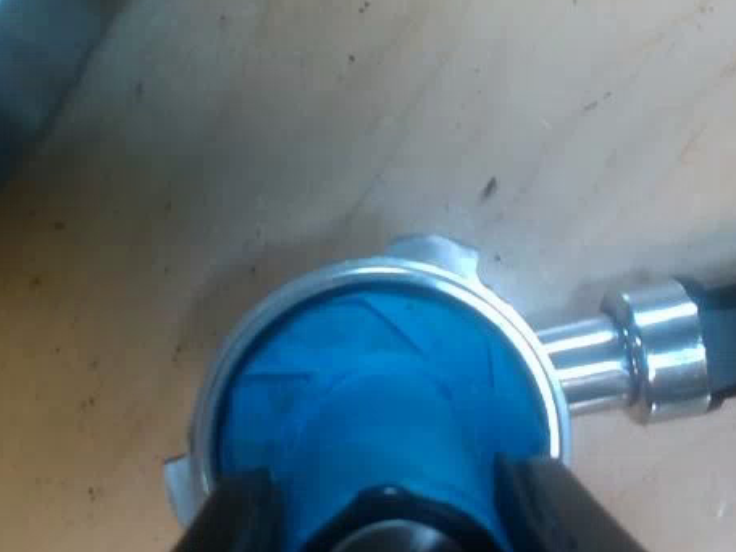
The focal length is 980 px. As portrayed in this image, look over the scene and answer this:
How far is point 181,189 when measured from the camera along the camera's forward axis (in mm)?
178

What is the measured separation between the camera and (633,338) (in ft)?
0.546

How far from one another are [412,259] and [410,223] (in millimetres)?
34

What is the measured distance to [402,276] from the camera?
0.464 feet

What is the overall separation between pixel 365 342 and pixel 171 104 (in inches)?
2.69

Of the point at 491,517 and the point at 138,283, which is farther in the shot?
the point at 138,283

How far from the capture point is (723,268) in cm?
19.1

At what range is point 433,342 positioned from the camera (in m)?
0.137

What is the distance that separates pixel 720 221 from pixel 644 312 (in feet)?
0.116

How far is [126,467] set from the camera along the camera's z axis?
7.02 inches

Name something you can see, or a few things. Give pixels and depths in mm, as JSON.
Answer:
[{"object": "metal holder", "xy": [552, 394], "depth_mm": 145}, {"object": "pale wooden worktop", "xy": [462, 70], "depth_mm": 183}, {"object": "round blue tamper", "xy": [381, 394], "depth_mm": 118}]

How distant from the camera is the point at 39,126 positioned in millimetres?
173

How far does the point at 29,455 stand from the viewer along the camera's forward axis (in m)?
0.176

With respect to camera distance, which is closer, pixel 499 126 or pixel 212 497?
pixel 212 497

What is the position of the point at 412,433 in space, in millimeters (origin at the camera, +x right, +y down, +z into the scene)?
(5, 17, 106)

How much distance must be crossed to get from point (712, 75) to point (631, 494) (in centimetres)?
8.1

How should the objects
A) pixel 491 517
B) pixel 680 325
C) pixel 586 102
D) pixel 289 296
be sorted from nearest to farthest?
1. pixel 491 517
2. pixel 289 296
3. pixel 680 325
4. pixel 586 102

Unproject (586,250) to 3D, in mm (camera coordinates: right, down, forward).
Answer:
(41, -5, 187)
